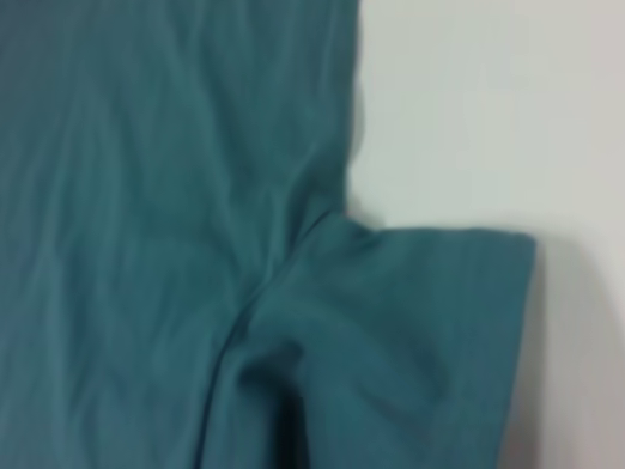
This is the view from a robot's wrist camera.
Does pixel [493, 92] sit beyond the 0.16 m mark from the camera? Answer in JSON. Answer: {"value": true}
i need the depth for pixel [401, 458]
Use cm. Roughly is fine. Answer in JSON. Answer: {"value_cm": 23}
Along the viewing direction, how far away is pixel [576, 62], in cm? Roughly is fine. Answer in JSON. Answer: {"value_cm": 26}
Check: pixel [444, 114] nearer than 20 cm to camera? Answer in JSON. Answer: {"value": false}
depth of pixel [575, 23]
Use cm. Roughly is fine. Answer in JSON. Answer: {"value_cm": 27}
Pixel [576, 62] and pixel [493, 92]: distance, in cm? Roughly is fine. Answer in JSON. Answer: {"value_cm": 3}
